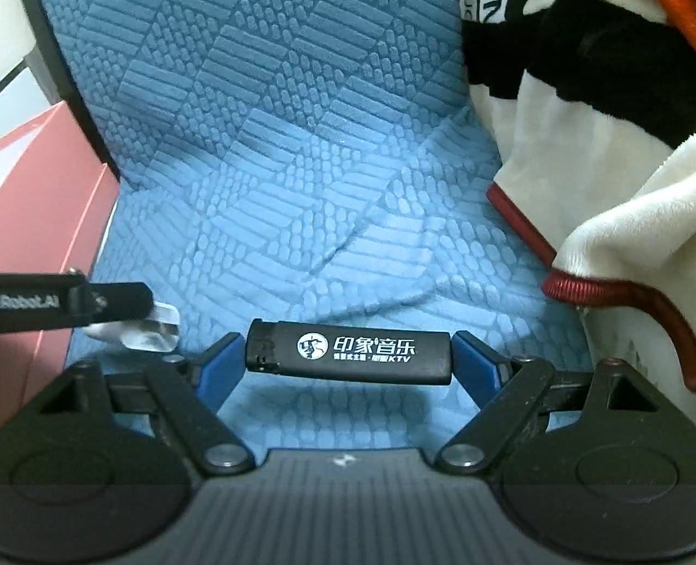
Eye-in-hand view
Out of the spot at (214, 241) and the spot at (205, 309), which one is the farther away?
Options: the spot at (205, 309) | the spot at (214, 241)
the spot at (214, 241)
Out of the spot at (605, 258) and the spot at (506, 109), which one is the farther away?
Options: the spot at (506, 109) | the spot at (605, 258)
the spot at (506, 109)
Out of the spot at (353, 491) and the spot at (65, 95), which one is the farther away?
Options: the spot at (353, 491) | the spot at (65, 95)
the spot at (65, 95)
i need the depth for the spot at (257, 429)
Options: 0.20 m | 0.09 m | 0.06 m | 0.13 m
0.20 m
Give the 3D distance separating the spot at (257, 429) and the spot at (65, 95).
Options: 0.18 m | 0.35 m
0.35 m
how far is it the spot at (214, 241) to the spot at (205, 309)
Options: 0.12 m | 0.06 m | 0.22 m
0.06 m
